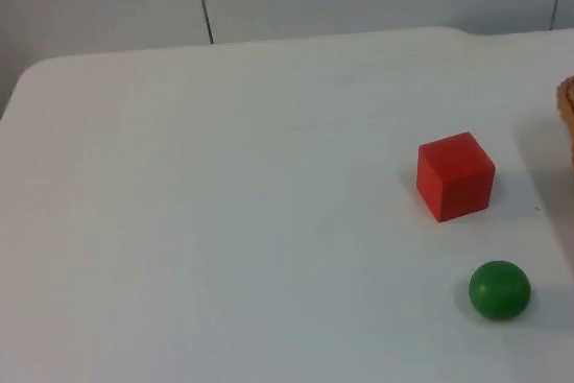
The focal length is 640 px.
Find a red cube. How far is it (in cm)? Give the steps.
Position in the image: (455, 175)
Edge pixels: (444, 138), (467, 214)
Apparent size = sqrt((467 - 444)^2 + (214 - 138)^2) = 79 px
Real size ≈ 6.7 cm
Depth = focal length * real size / apparent size = 640 * 6.7 / 79 = 54.3 cm
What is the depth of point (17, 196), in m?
0.593
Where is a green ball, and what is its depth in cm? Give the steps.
Position in the image: (499, 288)
Edge pixels: (469, 291), (530, 291)
Apparent size = 530 - 469 = 61 px
Real size ≈ 4.3 cm
Depth = focal length * real size / apparent size = 640 * 4.3 / 61 = 45.1 cm
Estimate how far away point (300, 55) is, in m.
0.725
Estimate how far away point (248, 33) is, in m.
0.738
